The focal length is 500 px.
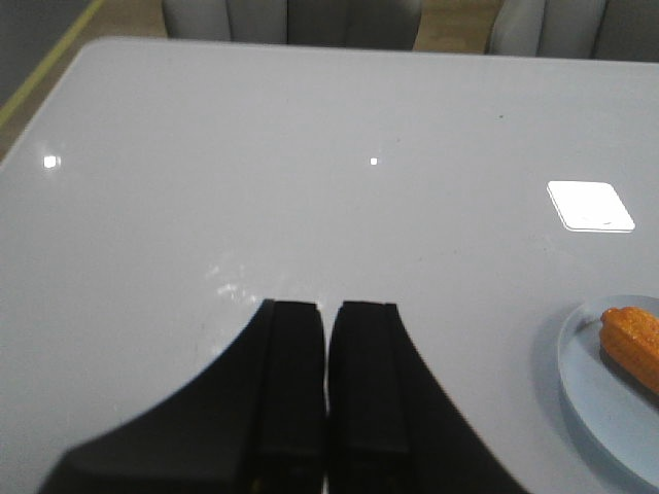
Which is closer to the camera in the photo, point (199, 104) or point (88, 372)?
point (88, 372)

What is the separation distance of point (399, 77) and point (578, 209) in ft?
1.12

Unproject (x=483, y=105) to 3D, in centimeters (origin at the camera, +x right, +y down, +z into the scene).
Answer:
(22.0, -17.1, 72.8)

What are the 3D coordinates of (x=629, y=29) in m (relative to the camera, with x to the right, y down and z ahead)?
(0.569, -0.371, 0.967)

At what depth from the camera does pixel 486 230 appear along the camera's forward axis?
1.781ft

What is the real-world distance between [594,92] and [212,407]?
0.83 metres

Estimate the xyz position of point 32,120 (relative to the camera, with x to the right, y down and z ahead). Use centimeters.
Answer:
(-39.0, -13.5, 66.6)

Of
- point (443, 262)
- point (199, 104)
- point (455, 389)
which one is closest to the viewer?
point (455, 389)

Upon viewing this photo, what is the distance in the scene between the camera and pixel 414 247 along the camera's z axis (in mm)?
521

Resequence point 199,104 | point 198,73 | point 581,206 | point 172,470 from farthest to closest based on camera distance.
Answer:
point 198,73, point 199,104, point 581,206, point 172,470

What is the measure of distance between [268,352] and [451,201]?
1.664ft

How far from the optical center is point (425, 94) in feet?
2.45

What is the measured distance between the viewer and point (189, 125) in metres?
0.67

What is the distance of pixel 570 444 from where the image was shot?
0.38 metres

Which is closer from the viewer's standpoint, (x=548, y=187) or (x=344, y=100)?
(x=548, y=187)

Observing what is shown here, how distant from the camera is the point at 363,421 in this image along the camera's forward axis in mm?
76

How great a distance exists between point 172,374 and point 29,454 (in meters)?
0.11

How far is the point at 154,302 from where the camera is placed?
0.46 metres

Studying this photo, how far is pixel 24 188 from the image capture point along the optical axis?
56.9 centimetres

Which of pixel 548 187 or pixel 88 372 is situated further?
pixel 548 187

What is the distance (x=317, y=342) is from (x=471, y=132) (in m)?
0.63

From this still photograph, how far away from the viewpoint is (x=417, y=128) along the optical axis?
68.3 cm

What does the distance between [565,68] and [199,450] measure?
2.918 feet
